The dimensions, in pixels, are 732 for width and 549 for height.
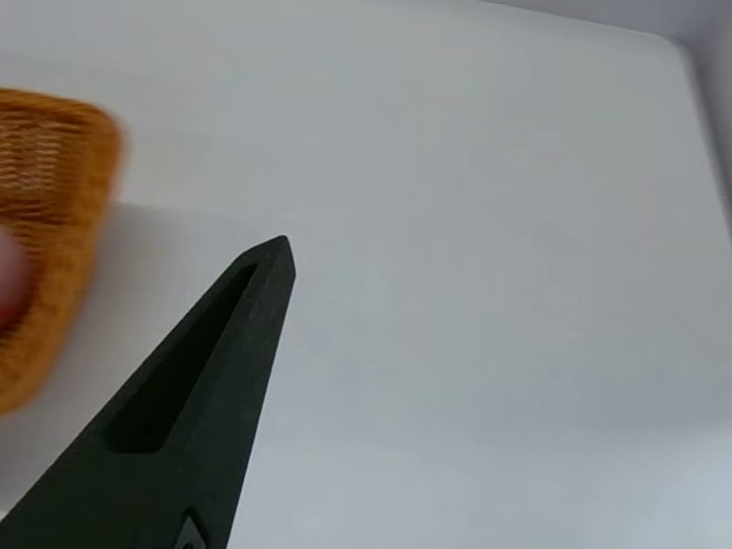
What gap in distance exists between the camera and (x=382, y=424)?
0.42 m

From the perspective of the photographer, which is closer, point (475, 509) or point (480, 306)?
point (475, 509)

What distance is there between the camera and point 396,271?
1.566 feet

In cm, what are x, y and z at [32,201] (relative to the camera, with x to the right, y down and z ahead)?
(-21.9, -4.8, 46.6)

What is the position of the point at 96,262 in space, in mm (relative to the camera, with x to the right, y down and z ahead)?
(-180, -8, 468)

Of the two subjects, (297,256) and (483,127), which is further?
(483,127)

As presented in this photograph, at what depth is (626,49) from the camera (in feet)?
2.07

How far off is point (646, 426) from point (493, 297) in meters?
0.14

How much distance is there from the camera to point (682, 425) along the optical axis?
423mm

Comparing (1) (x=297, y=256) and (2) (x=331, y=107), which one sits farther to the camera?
(2) (x=331, y=107)

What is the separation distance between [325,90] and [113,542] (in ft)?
1.75

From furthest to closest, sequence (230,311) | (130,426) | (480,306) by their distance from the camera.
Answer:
1. (480,306)
2. (230,311)
3. (130,426)

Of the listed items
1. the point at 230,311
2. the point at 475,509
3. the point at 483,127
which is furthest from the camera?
the point at 483,127

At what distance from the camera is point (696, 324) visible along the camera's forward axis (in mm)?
465

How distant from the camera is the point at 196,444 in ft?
0.28

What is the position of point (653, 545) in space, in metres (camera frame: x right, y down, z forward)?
(0.183, 0.173, 0.381)

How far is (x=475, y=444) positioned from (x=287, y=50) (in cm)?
38.6

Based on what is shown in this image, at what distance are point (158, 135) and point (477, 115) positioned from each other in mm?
265

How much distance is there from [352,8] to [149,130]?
0.23m

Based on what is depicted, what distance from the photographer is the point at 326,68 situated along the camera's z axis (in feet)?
1.91

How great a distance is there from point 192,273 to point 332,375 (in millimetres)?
124

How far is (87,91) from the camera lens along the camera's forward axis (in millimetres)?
549

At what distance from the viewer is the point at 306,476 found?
1.307 feet
